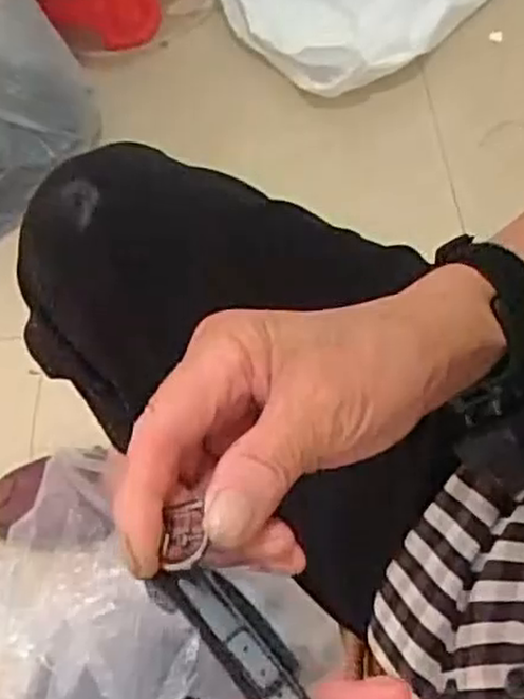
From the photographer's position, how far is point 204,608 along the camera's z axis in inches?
9.14

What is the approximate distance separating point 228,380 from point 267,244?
0.22 metres

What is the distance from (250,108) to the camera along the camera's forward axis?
1143mm

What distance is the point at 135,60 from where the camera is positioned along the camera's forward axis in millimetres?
1193

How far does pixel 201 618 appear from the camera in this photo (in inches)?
9.13

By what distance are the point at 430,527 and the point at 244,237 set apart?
198 mm

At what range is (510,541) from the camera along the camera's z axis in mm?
336

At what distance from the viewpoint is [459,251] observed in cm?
32.9

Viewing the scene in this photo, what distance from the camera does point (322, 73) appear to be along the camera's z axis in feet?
3.66

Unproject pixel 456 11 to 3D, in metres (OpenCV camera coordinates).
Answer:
(0.290, -0.502, 1.130)

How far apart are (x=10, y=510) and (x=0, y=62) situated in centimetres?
56.7

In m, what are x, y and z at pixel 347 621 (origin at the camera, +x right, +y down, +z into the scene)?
(0.052, 0.161, 0.472)

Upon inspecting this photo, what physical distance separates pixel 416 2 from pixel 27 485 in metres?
0.88

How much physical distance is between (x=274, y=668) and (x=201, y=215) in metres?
0.29

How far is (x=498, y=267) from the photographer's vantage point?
0.32 metres

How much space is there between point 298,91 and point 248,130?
0.316ft

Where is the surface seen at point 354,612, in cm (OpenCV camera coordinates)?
(5.6, 15.7, 47.2)

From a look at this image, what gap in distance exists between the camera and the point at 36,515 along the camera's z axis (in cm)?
60.5
